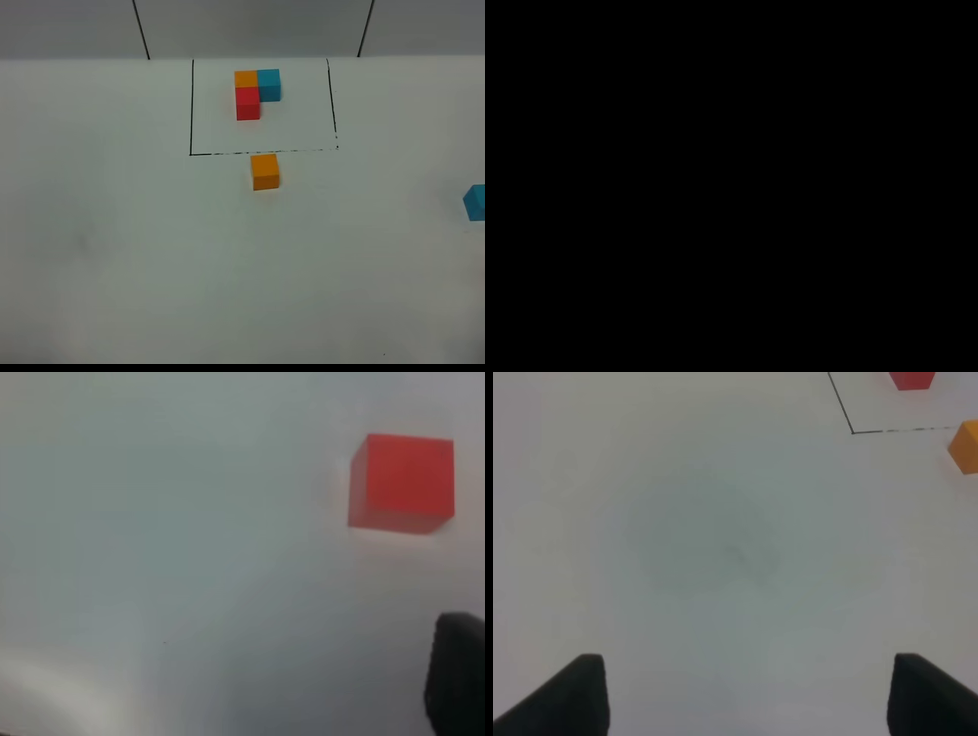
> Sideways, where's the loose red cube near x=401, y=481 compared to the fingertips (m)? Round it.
0.12 m right.
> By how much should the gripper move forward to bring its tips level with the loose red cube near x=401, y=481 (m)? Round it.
0.18 m.
